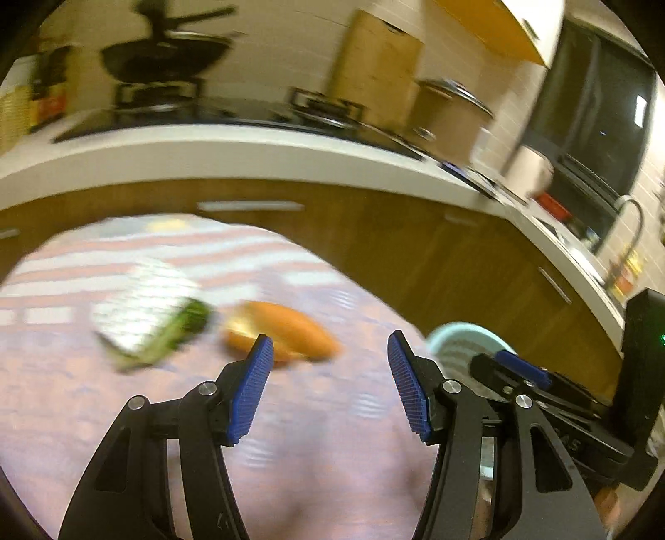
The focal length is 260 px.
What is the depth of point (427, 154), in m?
0.62
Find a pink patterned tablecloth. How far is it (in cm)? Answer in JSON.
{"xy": [291, 436], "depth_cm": 15.8}
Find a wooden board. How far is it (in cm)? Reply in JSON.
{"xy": [378, 62], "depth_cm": 66.3}
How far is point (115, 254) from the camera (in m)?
0.20
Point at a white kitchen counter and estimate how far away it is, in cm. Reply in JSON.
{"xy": [249, 154], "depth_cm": 28.0}
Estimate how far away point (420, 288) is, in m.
0.76
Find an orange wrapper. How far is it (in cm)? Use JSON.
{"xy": [287, 330], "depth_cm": 19.3}
